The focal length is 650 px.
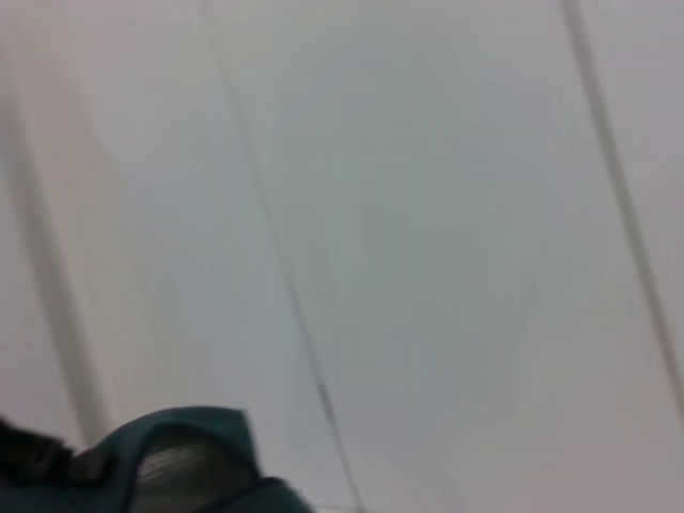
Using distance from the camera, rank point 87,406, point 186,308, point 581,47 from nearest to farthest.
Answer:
point 581,47 → point 186,308 → point 87,406

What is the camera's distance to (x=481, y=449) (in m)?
0.526

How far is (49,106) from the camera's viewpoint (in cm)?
99.8

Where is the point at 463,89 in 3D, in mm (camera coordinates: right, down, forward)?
(79, -117, 449)

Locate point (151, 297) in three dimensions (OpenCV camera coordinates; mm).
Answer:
(-269, 53, 885)

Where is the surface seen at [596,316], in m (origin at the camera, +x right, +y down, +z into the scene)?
(0.160, 0.038, 0.422)

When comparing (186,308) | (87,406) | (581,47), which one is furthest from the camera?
(87,406)

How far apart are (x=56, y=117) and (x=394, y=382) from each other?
71.5 centimetres

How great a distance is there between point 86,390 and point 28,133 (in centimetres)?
44.3

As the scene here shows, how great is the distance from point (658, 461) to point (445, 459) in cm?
18.5

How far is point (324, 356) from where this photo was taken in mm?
639

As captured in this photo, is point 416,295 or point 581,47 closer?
point 581,47

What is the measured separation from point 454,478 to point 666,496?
0.179m

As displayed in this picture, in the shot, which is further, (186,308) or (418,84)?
(186,308)

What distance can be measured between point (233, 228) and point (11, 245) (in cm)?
57.8

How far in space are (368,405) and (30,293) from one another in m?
0.732

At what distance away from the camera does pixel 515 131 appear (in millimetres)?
429

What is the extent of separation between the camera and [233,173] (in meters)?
0.681

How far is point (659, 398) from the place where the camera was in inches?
16.06

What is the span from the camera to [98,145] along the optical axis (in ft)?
2.972

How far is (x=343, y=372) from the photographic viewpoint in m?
0.624

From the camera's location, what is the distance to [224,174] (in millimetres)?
694
